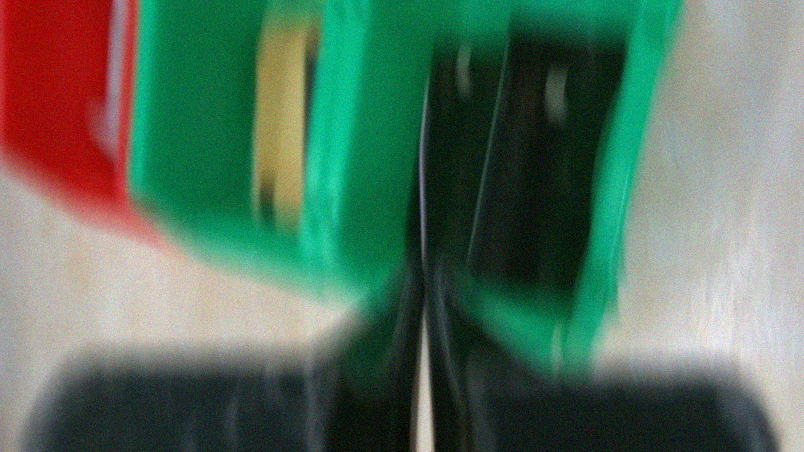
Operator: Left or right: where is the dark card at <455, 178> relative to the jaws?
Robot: right
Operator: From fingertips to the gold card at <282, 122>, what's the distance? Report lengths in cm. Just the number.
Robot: 17.6
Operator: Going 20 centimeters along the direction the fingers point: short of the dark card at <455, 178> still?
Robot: No
